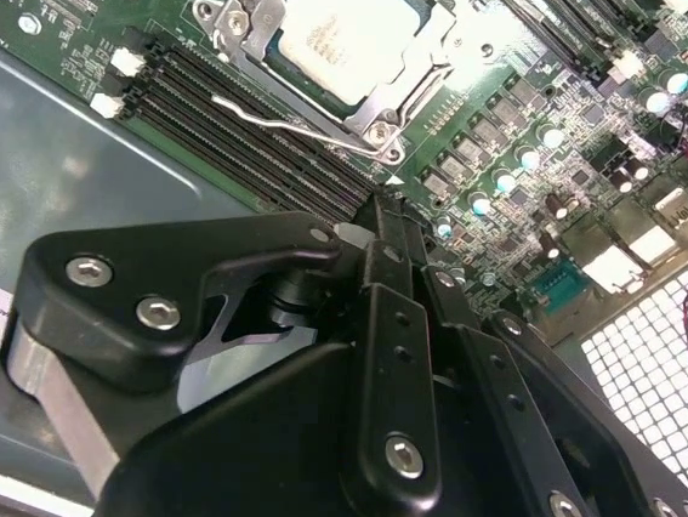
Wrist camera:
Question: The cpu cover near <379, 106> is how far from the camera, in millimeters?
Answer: 192

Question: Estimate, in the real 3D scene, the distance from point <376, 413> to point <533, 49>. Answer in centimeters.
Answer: 16.9

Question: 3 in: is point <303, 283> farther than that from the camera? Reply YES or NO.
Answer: YES

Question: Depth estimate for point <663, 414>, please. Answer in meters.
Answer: 0.174

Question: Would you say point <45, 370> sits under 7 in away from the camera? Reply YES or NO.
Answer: YES

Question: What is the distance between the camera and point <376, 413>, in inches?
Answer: 2.7

